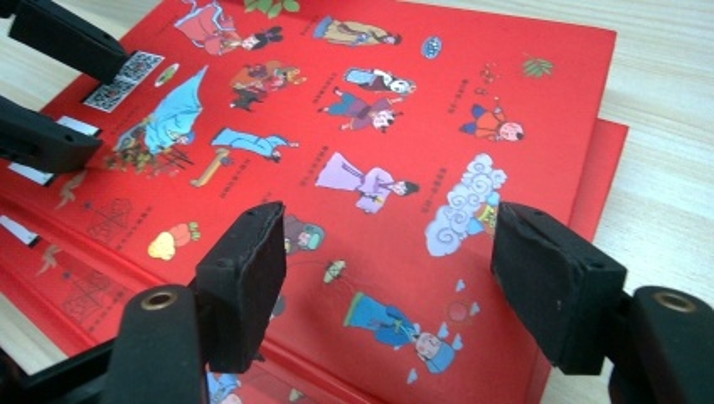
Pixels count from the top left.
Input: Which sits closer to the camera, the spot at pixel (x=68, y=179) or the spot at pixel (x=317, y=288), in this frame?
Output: the spot at pixel (x=317, y=288)
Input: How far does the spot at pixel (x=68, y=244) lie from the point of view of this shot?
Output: 13.9 cm
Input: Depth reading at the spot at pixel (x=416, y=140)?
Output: 13.7 cm
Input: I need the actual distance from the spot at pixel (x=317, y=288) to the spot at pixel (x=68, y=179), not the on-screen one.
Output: 12.6 cm
